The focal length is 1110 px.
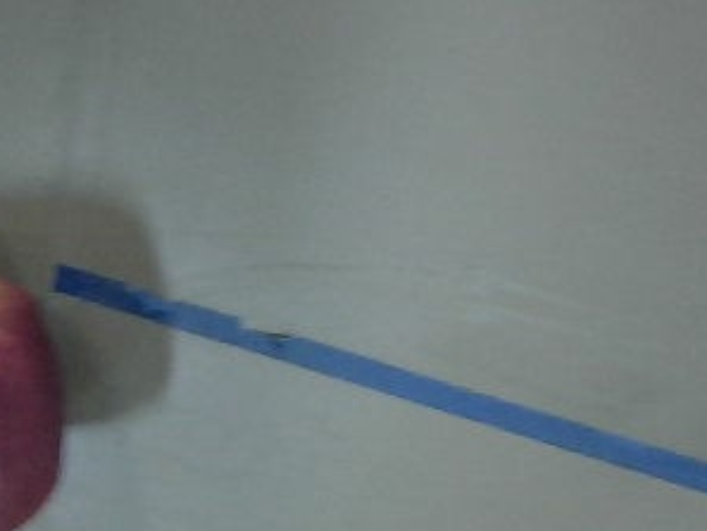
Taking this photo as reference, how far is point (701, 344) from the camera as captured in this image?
0.303 m

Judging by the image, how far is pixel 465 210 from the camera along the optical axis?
303 millimetres

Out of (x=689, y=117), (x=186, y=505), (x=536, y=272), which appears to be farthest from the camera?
(x=186, y=505)

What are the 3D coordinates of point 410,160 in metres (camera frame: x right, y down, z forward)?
(0.016, -0.029, 0.301)

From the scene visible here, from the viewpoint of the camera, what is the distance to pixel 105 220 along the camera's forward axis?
0.329 meters

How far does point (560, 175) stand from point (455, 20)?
0.049m

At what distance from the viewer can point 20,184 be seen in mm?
330

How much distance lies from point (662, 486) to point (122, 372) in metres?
0.168

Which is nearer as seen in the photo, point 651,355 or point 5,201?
point 651,355

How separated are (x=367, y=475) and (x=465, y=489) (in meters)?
0.030

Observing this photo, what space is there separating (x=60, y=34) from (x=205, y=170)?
0.054 m

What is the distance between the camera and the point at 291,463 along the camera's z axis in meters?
0.346

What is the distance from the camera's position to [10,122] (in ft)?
1.060

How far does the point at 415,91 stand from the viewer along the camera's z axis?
0.294 meters

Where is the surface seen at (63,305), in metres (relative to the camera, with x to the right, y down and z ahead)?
(-0.089, 0.012, 0.343)

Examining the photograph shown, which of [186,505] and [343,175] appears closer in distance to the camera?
[343,175]

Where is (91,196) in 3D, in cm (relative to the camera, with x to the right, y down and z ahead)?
(-7.6, -2.0, 32.7)

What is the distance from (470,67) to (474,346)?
0.081 metres

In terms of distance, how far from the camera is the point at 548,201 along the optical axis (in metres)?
0.297

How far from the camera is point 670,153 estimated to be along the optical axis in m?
0.285

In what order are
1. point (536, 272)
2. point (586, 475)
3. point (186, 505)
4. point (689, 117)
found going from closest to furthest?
point (689, 117) < point (536, 272) < point (586, 475) < point (186, 505)

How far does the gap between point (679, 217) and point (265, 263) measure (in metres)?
0.117

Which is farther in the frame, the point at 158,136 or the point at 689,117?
the point at 158,136
